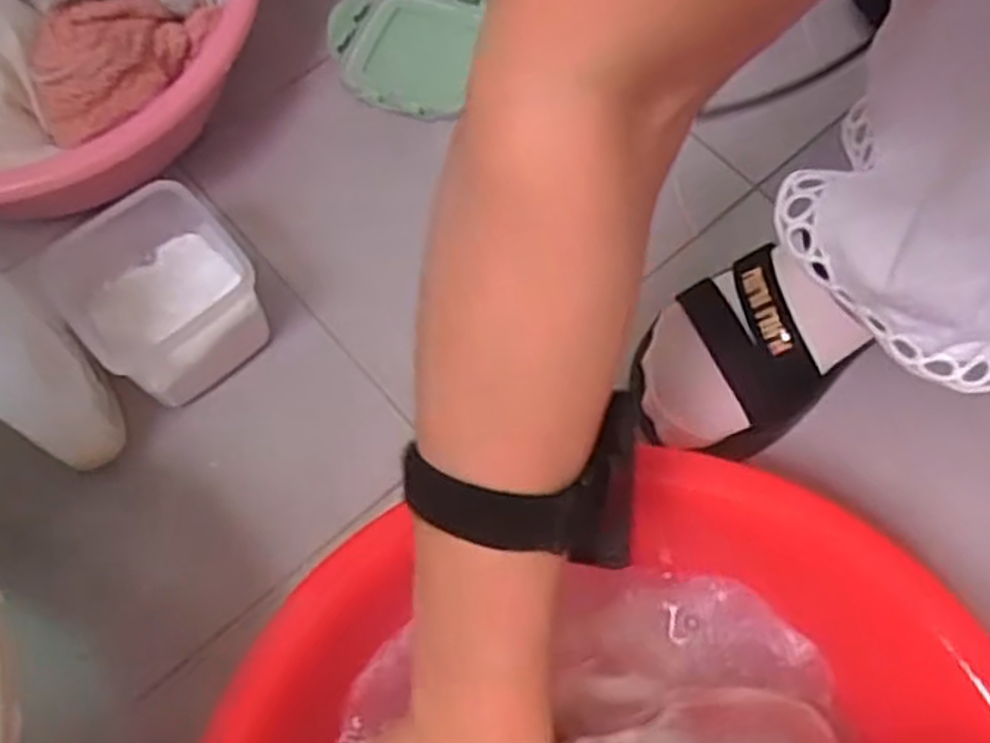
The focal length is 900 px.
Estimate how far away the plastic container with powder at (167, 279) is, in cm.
56.9
